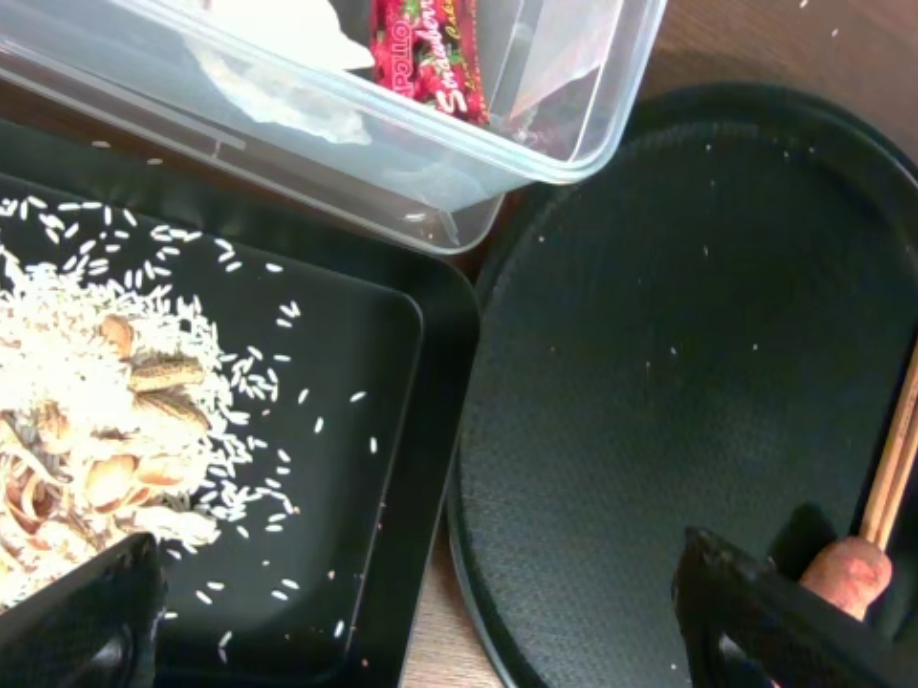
Q1. Ignoring left-right and up-down, how far ahead of the fingers along the gripper's pointing direction is the shallow black tray at [347, 383]?
Options: 15.2 cm | 7.2 cm
A1. 15.2 cm

Q2. Does the direction the gripper faces take it within 5 cm of the shallow black tray at [347, 383]?
Options: Yes | No
A2. No

